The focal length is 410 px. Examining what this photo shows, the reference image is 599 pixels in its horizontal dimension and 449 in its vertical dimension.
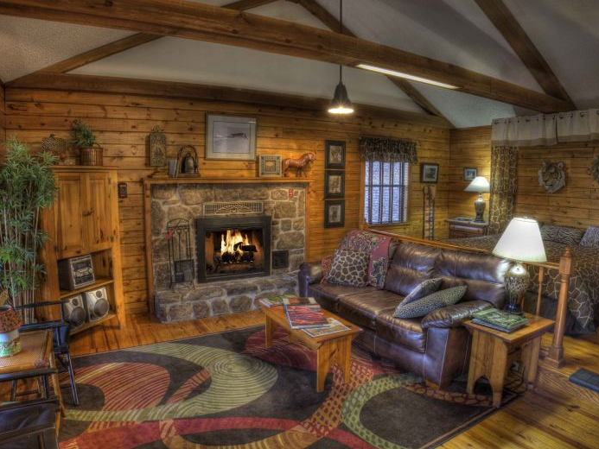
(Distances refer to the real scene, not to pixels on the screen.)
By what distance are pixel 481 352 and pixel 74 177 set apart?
3676 millimetres

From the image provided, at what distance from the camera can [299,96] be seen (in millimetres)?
5313

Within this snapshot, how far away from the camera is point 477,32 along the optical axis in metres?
4.46

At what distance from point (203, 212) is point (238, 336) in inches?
61.3

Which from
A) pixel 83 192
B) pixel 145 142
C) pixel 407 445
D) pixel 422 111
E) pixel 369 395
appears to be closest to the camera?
pixel 407 445

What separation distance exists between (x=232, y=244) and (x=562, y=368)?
3654 millimetres

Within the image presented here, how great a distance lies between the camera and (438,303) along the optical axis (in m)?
3.11

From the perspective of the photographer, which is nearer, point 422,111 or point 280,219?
point 280,219

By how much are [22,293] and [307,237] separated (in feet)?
10.4

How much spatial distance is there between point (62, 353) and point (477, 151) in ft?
21.2

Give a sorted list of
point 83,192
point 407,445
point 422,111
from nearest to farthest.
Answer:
1. point 407,445
2. point 83,192
3. point 422,111

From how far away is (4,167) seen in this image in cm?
323

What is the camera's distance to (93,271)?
4.26 meters

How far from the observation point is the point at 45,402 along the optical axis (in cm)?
207

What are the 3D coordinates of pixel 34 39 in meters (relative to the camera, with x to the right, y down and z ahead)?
(-2.04, -1.43, 3.28)

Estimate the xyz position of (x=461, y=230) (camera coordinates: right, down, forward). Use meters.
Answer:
(2.73, 0.11, 6.84)

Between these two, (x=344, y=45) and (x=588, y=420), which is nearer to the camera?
(x=588, y=420)

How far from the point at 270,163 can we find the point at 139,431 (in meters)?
3.45

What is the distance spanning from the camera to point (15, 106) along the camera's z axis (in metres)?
4.02

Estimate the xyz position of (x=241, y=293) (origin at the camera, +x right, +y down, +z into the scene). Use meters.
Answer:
(-0.67, 0.80, 4.83)

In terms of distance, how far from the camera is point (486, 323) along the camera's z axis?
2785 millimetres

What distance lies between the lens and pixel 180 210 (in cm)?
476
